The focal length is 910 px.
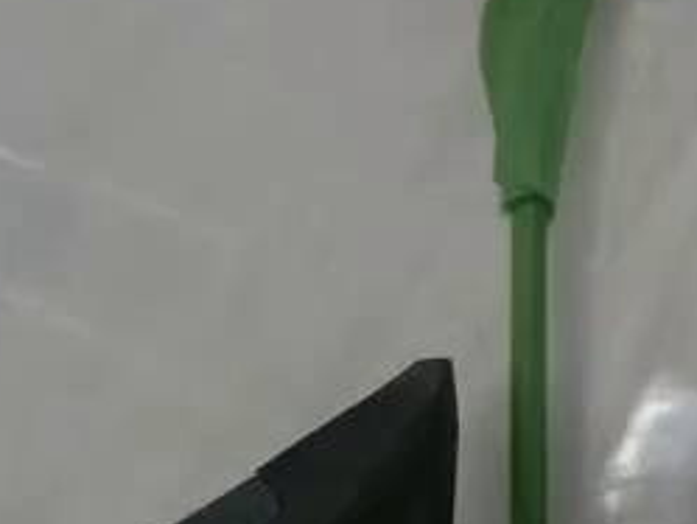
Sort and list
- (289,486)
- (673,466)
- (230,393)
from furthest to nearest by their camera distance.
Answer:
(230,393), (673,466), (289,486)

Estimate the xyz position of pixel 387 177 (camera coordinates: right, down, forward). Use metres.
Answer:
(0.006, -0.012, 0.134)

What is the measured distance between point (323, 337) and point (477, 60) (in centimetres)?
4.6

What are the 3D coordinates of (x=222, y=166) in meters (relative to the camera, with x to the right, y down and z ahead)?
(-0.019, -0.015, 0.148)

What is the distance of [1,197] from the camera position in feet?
0.55

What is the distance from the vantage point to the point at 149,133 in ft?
0.51

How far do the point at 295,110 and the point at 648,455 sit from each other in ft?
0.24

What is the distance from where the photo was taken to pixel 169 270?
5.79 inches

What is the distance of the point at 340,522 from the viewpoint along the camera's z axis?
69 millimetres

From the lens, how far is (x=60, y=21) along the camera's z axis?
17.2 centimetres

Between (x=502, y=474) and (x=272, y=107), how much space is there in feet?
0.22

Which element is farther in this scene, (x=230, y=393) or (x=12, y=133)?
(x=12, y=133)

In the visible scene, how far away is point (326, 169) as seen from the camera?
13.9 cm

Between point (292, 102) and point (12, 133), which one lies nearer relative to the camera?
point (292, 102)

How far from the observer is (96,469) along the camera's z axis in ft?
0.47

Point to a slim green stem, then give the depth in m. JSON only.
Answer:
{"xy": [527, 435], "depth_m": 0.114}

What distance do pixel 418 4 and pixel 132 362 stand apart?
0.07 meters

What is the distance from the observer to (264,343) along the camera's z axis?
0.14 m
